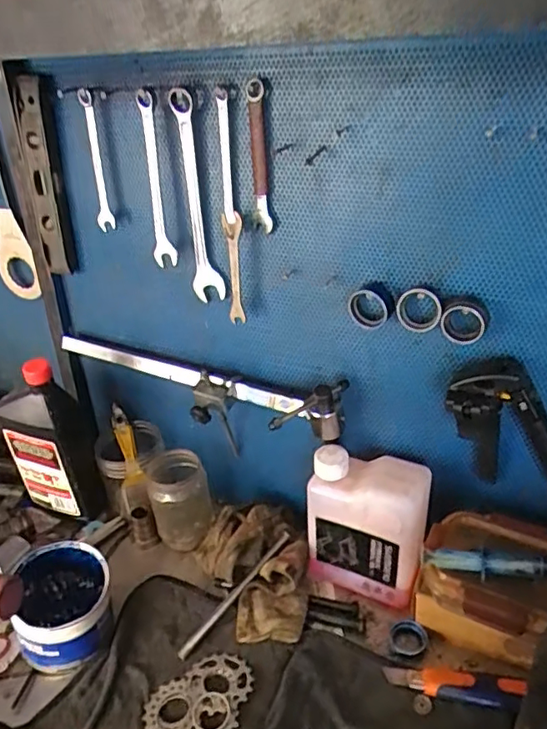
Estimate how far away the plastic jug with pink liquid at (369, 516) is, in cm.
64.8
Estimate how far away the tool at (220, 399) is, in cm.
70.2
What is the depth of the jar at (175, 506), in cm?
74.8
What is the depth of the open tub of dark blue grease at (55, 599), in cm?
62.7
